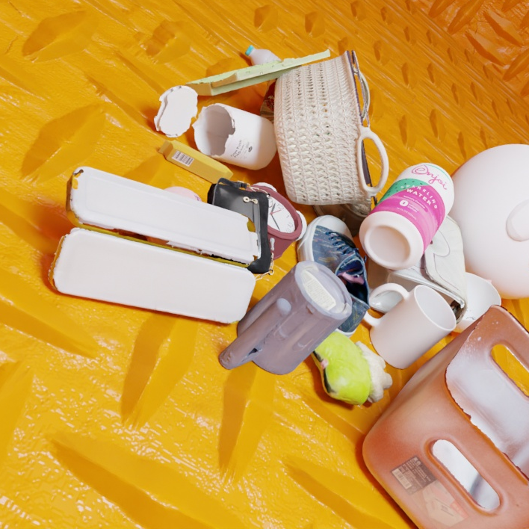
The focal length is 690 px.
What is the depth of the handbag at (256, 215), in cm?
79.6
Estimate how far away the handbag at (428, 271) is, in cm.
102.0
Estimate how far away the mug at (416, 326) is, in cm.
90.6
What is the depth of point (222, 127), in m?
0.884
